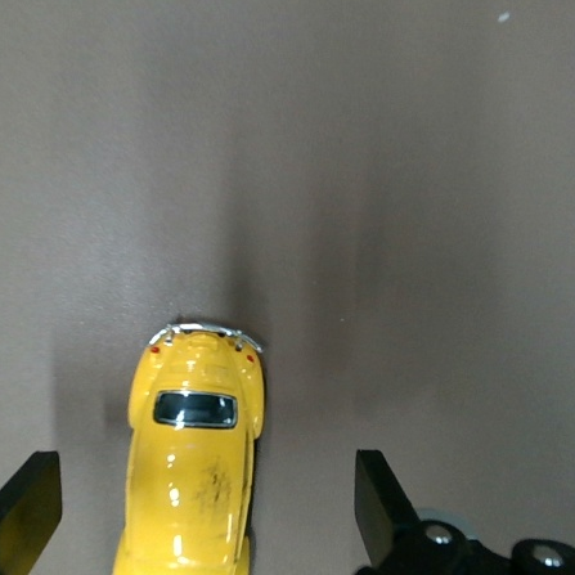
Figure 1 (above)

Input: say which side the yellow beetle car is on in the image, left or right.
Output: left
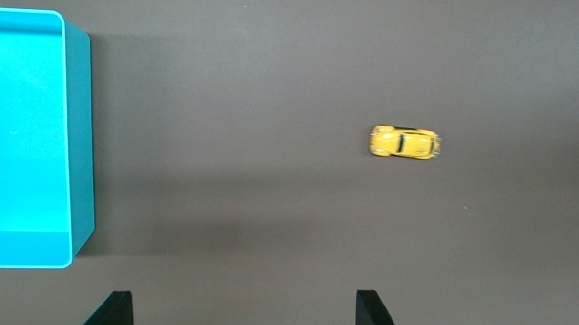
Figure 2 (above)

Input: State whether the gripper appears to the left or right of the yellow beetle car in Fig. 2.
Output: left
